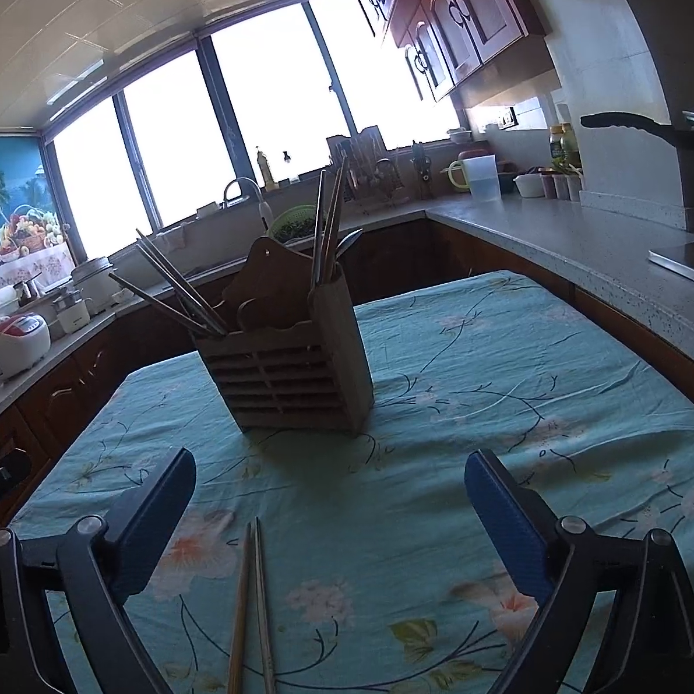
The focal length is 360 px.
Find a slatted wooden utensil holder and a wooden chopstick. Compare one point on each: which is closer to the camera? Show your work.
Slatted wooden utensil holder: pixel (302, 374), depth: about 28.9 cm
Wooden chopstick: pixel (233, 651), depth: about 14.4 cm
Compare the depths: 14.4 < 28.9
Closer: wooden chopstick
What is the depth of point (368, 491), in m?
0.239
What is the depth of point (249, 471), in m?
0.297
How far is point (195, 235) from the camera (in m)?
1.725
